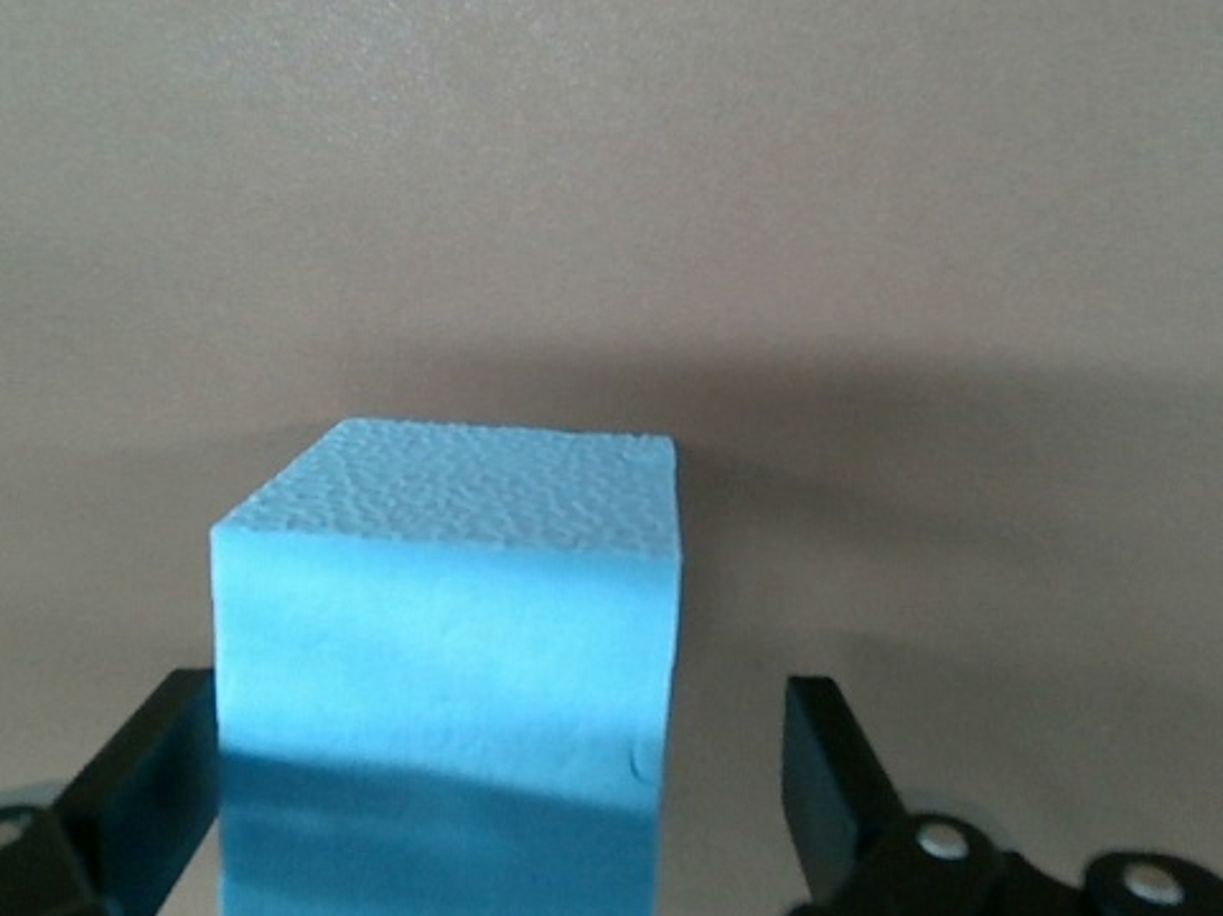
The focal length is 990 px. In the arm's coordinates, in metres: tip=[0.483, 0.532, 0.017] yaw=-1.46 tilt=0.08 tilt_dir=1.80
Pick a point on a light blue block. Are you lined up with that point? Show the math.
Light blue block: at (448, 667)
Going straight down, the gripper lands at: (513, 698)
Offset right in the image ~ -0.002 m
Offset up in the image ~ 0.024 m
Image right, in the arm's axes = (cos(yaw), sin(yaw)) = (cos(-1.46), sin(-1.46)) = (0.111, -0.994)
Image up, in the arm's axes = (-sin(yaw), cos(yaw)) = (0.994, 0.111)
Move = offset right * image right + offset up * image up = -0.002 * (0.111, -0.994) + 0.024 * (0.994, 0.111) = (0.024, 0.005) m
Goal = tip + move = (0.483, 0.532) + (0.024, 0.005) = (0.507, 0.537) m
Distance to move = sqrt(0.024**2 + 0.005**2) = 0.025 m
Lined up (within 0.02 m)? 0.025 >= 0.02, so no
